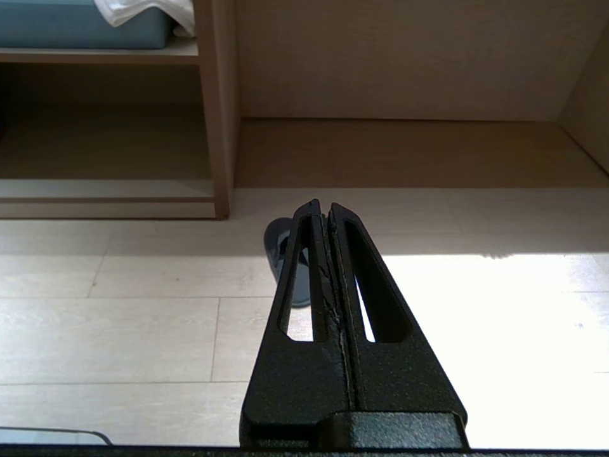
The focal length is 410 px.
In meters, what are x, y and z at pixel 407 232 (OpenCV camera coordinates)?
(0.273, 0.010, 1.097)

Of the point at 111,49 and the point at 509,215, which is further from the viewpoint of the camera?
the point at 509,215

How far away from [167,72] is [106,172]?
41.8 cm

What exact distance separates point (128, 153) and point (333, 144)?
0.64m

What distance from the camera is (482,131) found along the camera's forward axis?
4.891 feet

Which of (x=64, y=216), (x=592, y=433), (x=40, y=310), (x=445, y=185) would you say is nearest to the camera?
(x=592, y=433)

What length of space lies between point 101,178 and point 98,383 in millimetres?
553

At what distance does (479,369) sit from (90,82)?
1377 mm

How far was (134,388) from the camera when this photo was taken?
754 millimetres

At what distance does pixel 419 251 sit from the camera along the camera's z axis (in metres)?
1.05

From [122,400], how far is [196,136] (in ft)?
2.52

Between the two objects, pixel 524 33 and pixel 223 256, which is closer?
pixel 223 256

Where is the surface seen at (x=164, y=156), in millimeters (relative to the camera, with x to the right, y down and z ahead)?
(-399, -205, 1155)

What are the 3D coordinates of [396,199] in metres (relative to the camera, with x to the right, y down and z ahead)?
(0.263, -0.084, 1.190)

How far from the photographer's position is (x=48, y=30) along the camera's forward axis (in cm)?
78.1

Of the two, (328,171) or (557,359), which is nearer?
(557,359)

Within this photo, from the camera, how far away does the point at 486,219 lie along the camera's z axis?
1.15 metres

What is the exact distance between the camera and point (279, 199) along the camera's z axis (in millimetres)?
1164

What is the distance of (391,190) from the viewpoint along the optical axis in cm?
121.8

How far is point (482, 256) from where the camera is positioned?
41.32 inches

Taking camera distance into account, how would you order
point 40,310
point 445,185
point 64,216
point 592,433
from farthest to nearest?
point 445,185, point 64,216, point 40,310, point 592,433

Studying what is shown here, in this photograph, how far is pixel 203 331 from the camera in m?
0.85

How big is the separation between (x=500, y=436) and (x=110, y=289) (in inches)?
33.11
